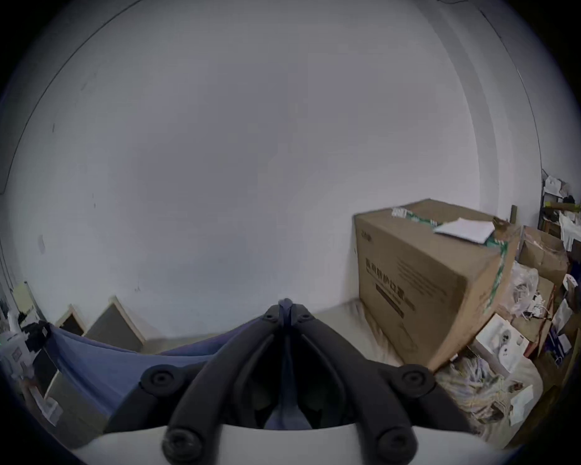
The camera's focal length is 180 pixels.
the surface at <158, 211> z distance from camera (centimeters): 67.0
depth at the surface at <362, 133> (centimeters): 68.5
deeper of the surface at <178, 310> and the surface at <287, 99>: surface at <178, 310>
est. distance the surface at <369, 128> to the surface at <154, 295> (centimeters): 141.0
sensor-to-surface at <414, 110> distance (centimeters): 65.5
